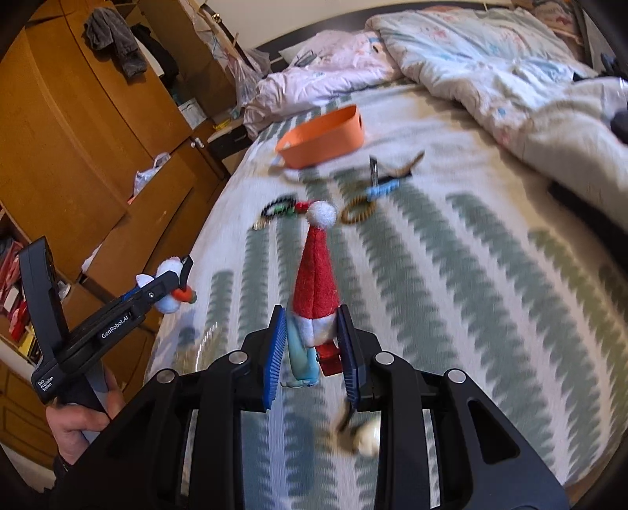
> Where along the depth axis is the red santa hat at (316, 283), counting from the camera, in cm?
10.9 centimetres
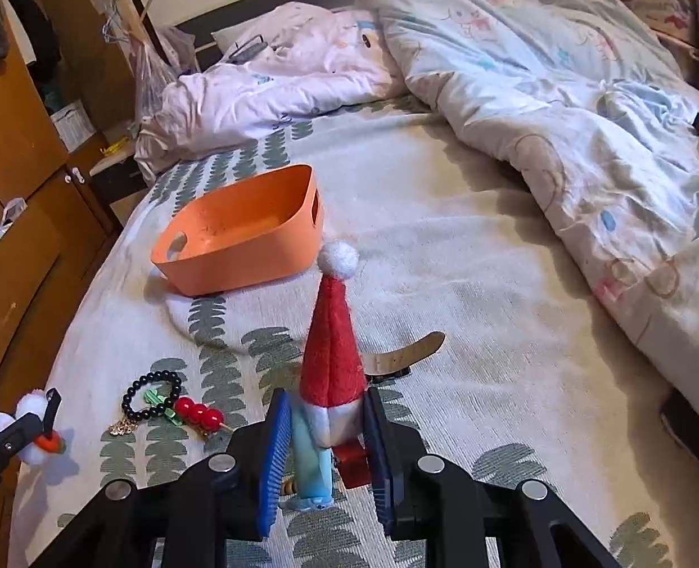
> Where along the depth axis is point (189, 122), counting from the camera, in cm?
69.3 centimetres
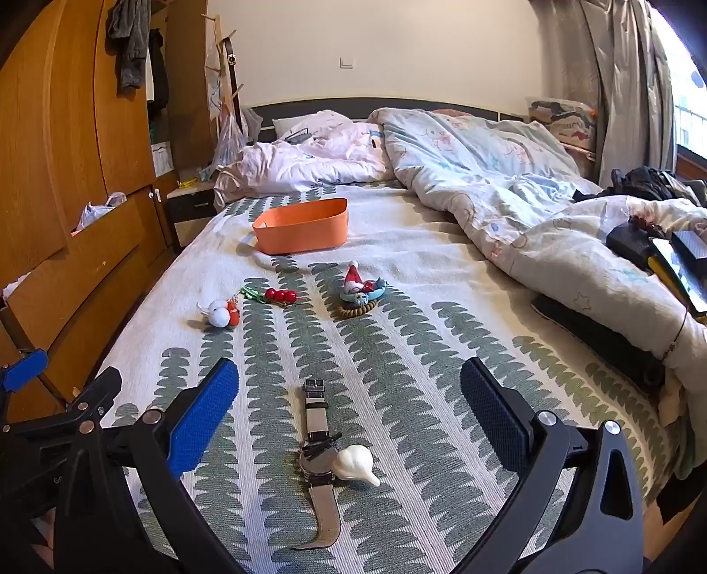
> Where along the depth axis is the grey-strapped wristwatch at (319, 446), counting from the camera, in cm?
20.8 centimetres
